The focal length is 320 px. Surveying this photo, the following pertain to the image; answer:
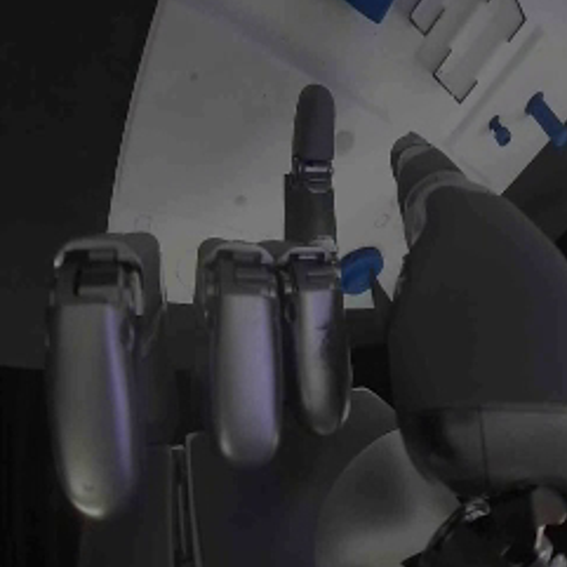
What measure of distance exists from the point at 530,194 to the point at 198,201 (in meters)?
0.417

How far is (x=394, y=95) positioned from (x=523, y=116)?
15.2cm

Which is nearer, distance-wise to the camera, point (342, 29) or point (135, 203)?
point (342, 29)

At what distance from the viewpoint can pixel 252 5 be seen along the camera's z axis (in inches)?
4.96

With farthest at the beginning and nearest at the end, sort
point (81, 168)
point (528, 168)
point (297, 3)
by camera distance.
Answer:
point (528, 168), point (81, 168), point (297, 3)

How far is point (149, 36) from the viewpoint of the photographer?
12.8 cm

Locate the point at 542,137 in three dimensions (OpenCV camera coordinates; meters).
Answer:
(0.278, -0.119, 0.248)

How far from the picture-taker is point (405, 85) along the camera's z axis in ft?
0.582

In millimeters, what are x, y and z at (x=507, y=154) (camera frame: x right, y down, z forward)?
(223, -99, 251)

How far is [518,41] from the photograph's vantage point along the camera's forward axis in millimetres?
159

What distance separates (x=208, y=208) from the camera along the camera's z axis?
0.204 m

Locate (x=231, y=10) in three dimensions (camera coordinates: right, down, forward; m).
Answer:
(-0.029, -0.100, 0.125)

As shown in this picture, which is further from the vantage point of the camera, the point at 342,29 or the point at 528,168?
the point at 528,168

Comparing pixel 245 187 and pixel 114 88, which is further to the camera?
pixel 245 187

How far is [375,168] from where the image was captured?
22.4cm

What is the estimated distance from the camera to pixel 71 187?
0.181m

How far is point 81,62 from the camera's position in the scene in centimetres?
12.9

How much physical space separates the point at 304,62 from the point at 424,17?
2.78 inches

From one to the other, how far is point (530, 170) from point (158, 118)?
15.38 inches

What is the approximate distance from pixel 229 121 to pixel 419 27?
0.114 metres

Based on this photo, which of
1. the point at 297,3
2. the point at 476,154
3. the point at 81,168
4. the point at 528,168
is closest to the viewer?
the point at 297,3

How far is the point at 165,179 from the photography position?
17.9 centimetres

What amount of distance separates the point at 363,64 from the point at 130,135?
0.444 ft
